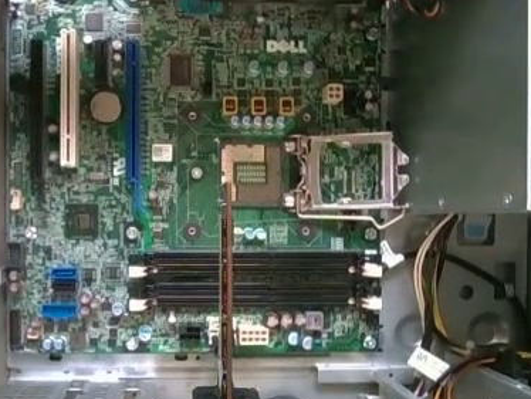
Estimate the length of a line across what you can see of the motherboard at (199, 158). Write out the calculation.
Real size ≈ 24.4 cm
Edge pixels: (7, 158), (385, 158)
Size in the image = 385 − 7 = 378 px
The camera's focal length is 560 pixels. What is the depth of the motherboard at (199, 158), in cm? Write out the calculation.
Depth = focal length × real size ÷ size in the image = 560 × 24.4 ÷ 378 = 36.1 cm
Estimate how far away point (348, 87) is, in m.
0.37
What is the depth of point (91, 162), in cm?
36.5
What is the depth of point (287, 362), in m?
0.38
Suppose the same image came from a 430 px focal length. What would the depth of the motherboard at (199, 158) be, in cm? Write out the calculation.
Depth = focal length × real size ÷ size in the image = 430 × 24.4 ÷ 378 = 27.8 cm
